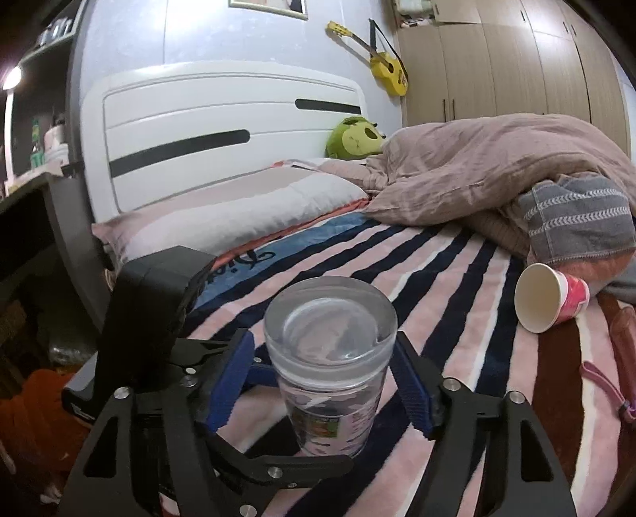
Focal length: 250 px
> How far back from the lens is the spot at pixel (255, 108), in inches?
It's about 31.0 inches away.
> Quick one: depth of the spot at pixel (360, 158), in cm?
That's 108.6 centimetres.
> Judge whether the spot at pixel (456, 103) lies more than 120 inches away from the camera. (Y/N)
N
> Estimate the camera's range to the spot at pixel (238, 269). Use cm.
40.1 centimetres, roughly.
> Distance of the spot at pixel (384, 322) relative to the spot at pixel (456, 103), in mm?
They're about 2200 millimetres apart.
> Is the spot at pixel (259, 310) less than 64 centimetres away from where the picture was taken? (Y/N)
Y
